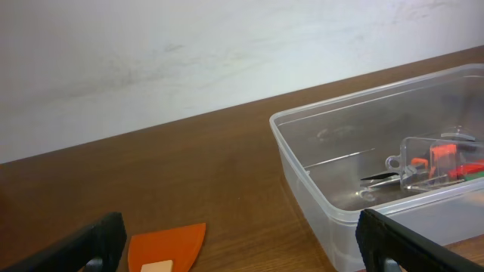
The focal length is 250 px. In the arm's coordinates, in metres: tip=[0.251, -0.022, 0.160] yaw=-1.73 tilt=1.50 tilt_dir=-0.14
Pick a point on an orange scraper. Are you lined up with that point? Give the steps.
Orange scraper: pixel (174, 245)
Spot straight below the gripper: below the picture
Gap right in the picture ≈ -0.113 m
Gap up in the picture ≈ 0.120 m
Picture right, in the arm's axes = (cos(yaw), sin(yaw)) = (cos(-1.73), sin(-1.73)) = (-0.159, -0.987)
Picture up, in the arm's axes = (-sin(yaw), cos(yaw)) = (0.987, -0.159)
Move = gap right × picture right + gap up × picture up = -0.113 × (-0.159, -0.987) + 0.120 × (0.987, -0.159) = (0.136, 0.092) m
New position = tip + move = (0.251, -0.022) + (0.136, 0.092) = (0.387, 0.070) m
Length of the move = √(0.136² + 0.092²) = 0.164 m
Lined up (within 0.02 m)? 0.164 ≥ 0.02, so no
